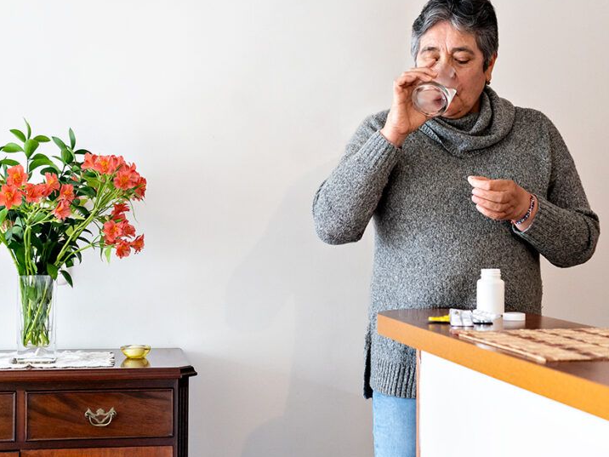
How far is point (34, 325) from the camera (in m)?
2.09
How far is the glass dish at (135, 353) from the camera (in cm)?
216.8
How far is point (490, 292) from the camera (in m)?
1.45
